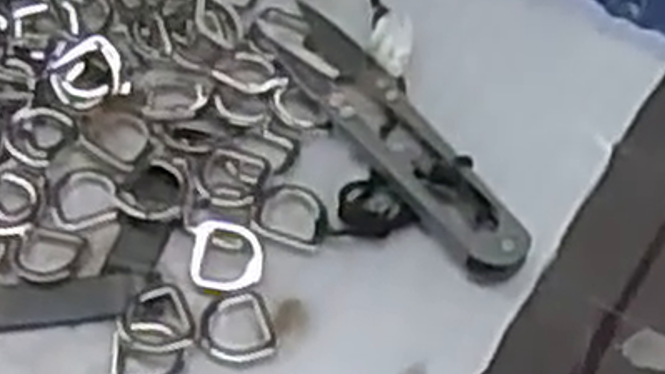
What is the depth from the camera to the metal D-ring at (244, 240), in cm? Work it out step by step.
Edges: (190, 256), (264, 256)
Actual size across the view: about 1.8 cm
Size in the image = 264 - 190 = 74 px
Focal length: about 1310 px
Depth = focal length * actual size / size in the image = 1310 * 1.8 / 74 = 31.9 cm
